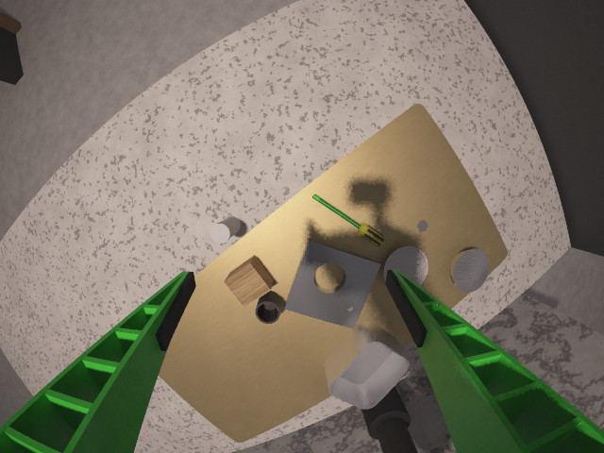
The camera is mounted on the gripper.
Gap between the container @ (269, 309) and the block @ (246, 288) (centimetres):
0.8
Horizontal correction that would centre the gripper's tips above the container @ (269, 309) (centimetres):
14.9
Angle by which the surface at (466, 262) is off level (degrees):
0
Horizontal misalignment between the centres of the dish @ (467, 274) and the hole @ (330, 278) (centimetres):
24.1
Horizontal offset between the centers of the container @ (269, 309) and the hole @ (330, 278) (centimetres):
10.1
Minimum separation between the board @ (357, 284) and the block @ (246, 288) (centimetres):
3.0
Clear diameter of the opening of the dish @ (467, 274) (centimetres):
7.4
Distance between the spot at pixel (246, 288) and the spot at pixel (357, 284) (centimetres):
16.4
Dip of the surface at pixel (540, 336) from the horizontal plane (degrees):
90
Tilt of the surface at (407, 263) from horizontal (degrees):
0
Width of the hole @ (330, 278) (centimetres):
4.8
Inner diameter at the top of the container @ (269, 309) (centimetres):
3.0
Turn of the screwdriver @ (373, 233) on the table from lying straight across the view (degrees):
33
